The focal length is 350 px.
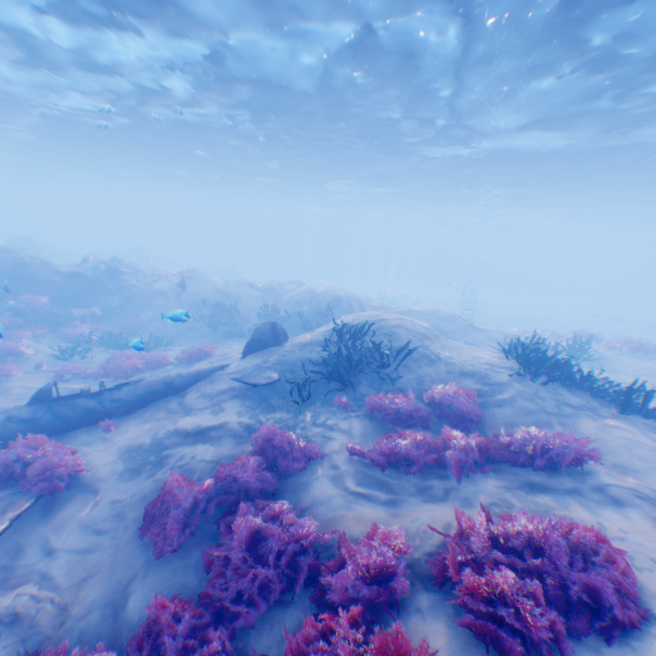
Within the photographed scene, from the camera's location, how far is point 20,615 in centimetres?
499

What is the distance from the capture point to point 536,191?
34.8 m

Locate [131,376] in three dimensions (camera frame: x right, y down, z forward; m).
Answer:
(-7.23, 1.80, 12.58)

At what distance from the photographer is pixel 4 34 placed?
1354cm

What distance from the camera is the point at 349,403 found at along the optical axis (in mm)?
8595

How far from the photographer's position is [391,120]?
64.4 feet

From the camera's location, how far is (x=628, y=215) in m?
44.7

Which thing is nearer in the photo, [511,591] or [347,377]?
[511,591]

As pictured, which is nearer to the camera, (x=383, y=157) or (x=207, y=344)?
(x=207, y=344)

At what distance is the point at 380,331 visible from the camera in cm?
1113

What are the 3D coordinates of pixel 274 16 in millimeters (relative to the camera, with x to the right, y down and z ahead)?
(-1771, -10253, 11565)

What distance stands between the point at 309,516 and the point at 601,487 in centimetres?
507

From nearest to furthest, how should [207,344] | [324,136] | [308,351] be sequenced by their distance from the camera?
[308,351]
[207,344]
[324,136]

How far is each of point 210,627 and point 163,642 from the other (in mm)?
594

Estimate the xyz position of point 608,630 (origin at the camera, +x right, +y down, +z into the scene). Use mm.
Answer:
(2908, 3142, 3617)

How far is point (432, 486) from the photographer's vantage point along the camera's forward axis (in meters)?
6.17

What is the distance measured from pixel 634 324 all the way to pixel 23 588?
52.4 metres

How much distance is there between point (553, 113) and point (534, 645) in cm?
2147

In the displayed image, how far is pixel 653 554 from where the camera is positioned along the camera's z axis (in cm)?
475

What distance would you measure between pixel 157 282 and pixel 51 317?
22.9 feet

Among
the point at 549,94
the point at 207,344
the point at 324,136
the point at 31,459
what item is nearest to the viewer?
the point at 31,459

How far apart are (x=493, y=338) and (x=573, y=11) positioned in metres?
13.1
